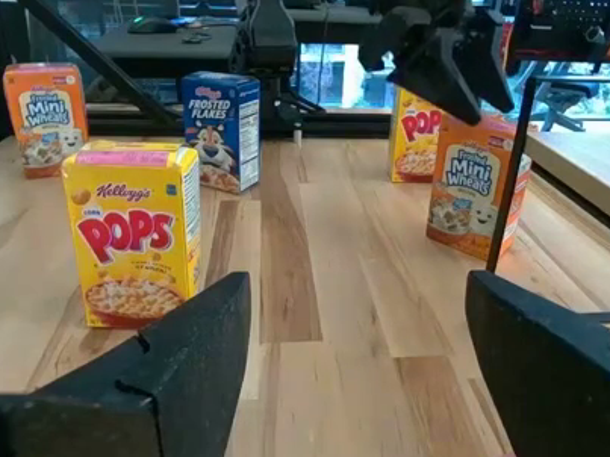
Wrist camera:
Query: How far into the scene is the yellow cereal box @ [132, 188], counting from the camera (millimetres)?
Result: Close to 298 mm.
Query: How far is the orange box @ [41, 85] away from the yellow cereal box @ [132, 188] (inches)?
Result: Just about 12.8 in.
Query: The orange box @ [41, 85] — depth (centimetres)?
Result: The orange box @ [41, 85] sits about 53.2 cm away.
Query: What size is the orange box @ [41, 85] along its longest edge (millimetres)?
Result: Probably 124 mm.
